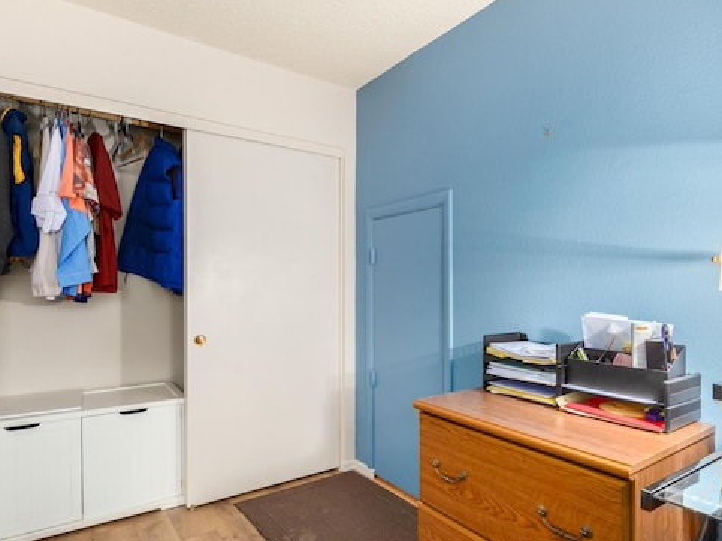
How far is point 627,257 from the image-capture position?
5.04 ft

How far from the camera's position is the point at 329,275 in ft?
9.71

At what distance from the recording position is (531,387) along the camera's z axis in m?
1.53

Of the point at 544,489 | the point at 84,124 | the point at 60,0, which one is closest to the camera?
the point at 544,489

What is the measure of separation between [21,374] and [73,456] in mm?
622

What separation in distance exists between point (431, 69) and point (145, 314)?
222cm

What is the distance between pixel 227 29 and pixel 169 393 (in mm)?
1989

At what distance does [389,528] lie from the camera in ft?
7.22

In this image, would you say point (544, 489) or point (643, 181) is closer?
point (544, 489)

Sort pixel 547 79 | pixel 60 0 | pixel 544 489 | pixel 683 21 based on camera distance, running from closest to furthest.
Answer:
pixel 544 489 → pixel 683 21 → pixel 547 79 → pixel 60 0

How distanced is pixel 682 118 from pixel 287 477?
2.67 m

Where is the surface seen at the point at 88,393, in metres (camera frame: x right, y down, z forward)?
(-1.51, 0.69, 2.62)

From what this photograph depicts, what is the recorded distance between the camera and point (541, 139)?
1.84 m

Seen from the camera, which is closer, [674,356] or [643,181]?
[674,356]

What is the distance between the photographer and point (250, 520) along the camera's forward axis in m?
2.34

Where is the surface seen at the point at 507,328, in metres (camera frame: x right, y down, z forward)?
(0.65, 0.25, 1.96)

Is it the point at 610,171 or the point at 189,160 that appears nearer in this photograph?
the point at 610,171

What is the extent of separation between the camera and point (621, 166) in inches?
61.6

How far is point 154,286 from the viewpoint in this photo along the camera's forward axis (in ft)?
9.61

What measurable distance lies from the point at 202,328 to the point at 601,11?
91.6 inches

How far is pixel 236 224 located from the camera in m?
2.64

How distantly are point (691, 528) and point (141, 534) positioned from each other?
2310 millimetres

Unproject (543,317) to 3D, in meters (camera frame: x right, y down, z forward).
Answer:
(0.75, 0.19, 1.81)
